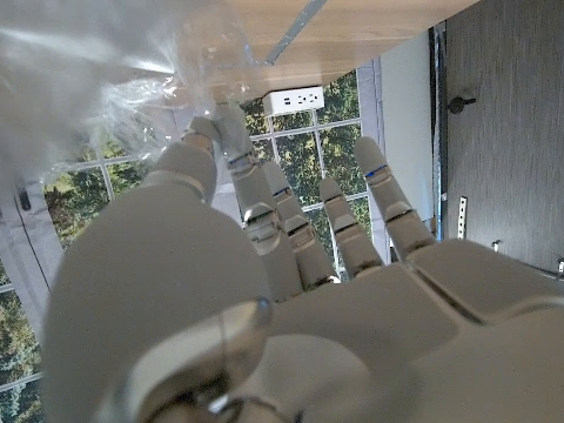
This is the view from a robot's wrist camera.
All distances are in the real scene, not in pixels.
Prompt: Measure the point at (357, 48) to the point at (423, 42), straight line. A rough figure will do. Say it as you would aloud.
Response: One hundred fifty-six centimetres

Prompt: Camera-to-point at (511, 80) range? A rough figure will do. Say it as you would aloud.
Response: One hundred twenty-three centimetres

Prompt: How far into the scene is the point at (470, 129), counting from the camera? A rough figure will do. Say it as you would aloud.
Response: One hundred forty-seven centimetres

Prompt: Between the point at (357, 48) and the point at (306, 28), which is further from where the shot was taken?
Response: The point at (357, 48)

